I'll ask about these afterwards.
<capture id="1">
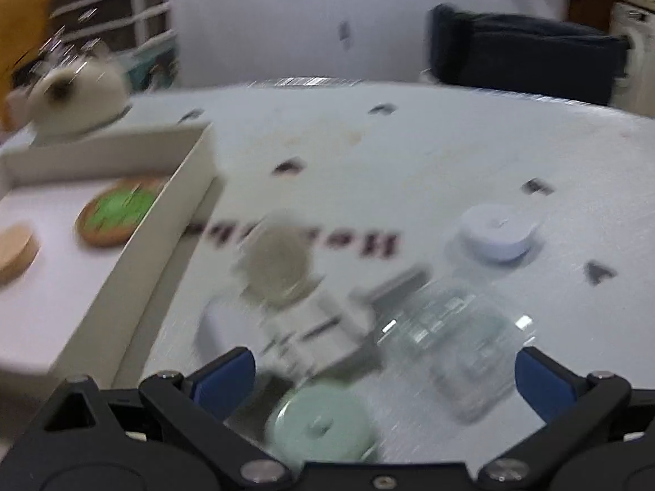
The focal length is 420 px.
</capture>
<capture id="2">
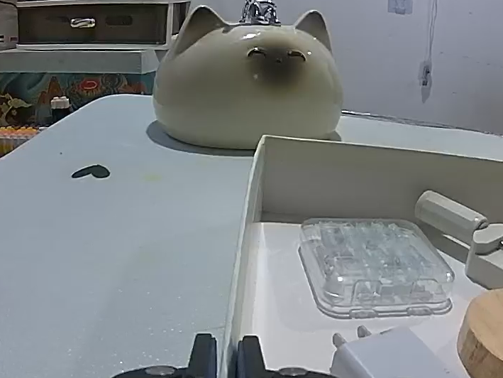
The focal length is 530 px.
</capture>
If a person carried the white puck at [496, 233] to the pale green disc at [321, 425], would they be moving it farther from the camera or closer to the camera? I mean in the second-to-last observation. Closer
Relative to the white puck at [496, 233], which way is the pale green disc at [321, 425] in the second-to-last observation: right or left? Left
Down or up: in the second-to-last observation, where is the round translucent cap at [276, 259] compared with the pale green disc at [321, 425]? Up
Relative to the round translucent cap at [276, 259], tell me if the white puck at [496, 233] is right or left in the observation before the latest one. Right
